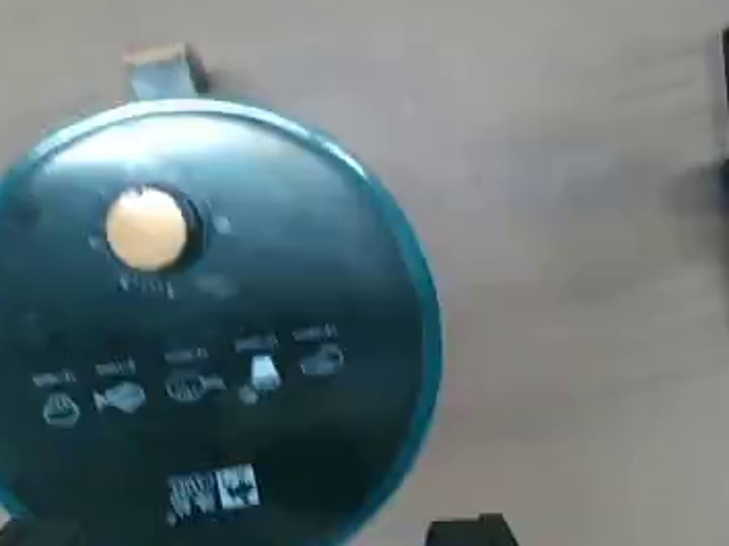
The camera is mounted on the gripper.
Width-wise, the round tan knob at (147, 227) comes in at 3.2 cm.
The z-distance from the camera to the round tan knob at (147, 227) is 30.5 cm.
